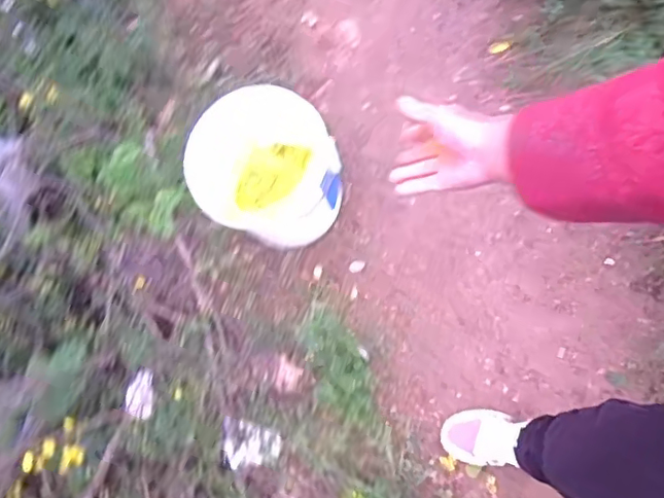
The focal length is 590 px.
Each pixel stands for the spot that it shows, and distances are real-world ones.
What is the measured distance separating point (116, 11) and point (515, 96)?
1.05 m

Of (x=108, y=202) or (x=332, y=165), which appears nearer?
(x=332, y=165)

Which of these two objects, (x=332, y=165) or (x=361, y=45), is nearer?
(x=332, y=165)

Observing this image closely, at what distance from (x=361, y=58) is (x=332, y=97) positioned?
0.14 m

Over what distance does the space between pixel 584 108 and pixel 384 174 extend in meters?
0.96

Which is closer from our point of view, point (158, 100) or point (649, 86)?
point (649, 86)

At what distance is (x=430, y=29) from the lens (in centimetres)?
144.2

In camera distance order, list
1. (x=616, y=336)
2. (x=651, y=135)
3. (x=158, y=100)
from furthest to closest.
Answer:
(x=158, y=100)
(x=616, y=336)
(x=651, y=135)

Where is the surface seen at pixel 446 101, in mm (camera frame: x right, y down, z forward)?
(266, -343, 1359)

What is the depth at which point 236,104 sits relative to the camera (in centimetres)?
111.8

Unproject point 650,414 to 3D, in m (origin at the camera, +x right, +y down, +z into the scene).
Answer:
(0.335, 0.174, 0.616)

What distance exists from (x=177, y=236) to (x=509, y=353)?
2.603ft

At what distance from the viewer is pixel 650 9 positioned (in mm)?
1137

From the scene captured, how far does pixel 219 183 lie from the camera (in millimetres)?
1129

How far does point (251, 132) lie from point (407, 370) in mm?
580

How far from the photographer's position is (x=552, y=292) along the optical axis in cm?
124.0

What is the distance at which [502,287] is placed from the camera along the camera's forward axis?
126.2cm

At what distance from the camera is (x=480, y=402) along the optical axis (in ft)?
3.96

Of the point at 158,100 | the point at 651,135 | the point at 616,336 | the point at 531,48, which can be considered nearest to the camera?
the point at 651,135

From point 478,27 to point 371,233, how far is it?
55.3 cm

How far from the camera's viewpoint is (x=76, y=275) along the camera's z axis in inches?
54.16

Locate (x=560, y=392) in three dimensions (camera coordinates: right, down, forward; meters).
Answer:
(0.463, 0.291, 1.185)

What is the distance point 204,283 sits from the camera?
1.32 metres
